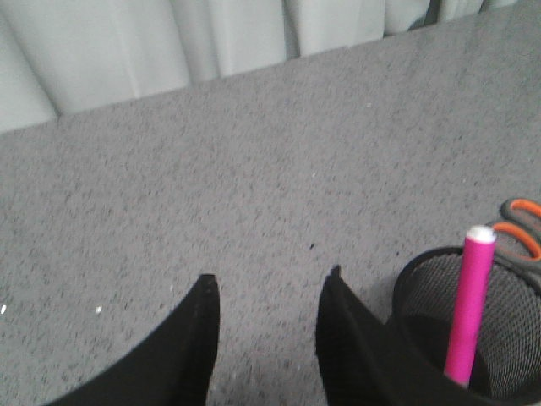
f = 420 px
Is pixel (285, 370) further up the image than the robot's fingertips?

no

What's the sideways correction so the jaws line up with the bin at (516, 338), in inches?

right by 6.0 in

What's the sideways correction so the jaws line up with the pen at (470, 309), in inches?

right by 4.6 in

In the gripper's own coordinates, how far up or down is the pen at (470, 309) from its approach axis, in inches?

down by 3.1 in

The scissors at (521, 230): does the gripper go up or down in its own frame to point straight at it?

down

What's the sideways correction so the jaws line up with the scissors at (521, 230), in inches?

right by 8.8 in

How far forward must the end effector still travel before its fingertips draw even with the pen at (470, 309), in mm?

approx. 102 mm

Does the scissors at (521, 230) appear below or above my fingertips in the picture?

above

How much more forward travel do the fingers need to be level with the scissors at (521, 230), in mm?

approx. 232 mm

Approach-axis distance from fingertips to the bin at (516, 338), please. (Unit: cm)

approx. 10.8 cm

